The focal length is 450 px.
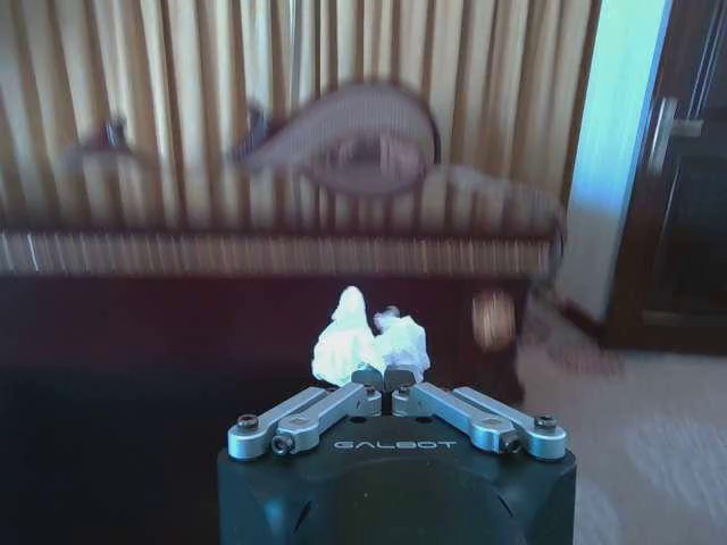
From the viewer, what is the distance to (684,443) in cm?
133.2

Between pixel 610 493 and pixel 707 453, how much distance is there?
15.68 inches

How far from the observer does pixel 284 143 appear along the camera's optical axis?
1.88m

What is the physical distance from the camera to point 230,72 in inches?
89.32

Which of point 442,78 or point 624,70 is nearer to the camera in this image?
point 624,70

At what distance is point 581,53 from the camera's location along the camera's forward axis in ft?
7.82

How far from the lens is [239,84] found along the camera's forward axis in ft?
7.56

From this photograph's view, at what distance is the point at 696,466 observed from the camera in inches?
48.98

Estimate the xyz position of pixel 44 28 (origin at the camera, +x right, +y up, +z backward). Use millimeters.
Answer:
(-1535, 1206, -2154)

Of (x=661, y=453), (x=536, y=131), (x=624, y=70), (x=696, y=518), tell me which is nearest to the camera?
(x=696, y=518)

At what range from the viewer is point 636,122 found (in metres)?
1.71

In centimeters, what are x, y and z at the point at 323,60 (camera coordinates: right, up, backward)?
(-18.7, 112.0, -230.6)

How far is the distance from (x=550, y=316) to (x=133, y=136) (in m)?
2.34

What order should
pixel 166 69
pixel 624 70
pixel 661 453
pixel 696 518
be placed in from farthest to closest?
1. pixel 166 69
2. pixel 624 70
3. pixel 661 453
4. pixel 696 518

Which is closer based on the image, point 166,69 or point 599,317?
point 599,317

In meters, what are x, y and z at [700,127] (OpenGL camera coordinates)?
(1.233, 0.534, -1.594)

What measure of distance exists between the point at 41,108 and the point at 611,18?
2.76 m

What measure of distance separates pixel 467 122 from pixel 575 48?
0.68 metres

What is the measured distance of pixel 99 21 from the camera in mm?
2172

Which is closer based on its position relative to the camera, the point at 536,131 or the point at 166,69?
the point at 166,69

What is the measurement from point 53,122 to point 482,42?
229.2 centimetres

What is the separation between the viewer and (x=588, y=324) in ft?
6.62

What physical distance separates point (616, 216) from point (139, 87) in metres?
2.36
